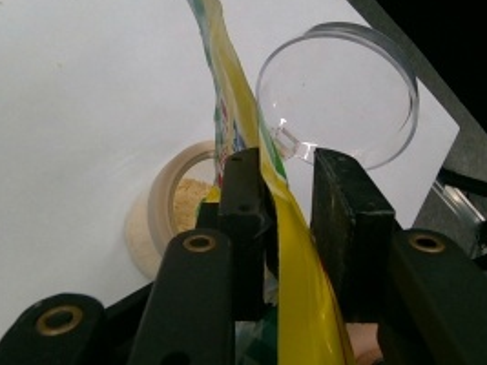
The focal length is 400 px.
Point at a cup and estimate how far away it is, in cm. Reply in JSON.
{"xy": [345, 86], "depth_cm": 18.9}
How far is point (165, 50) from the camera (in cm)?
32.4
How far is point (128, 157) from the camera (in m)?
0.29
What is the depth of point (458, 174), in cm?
136.7
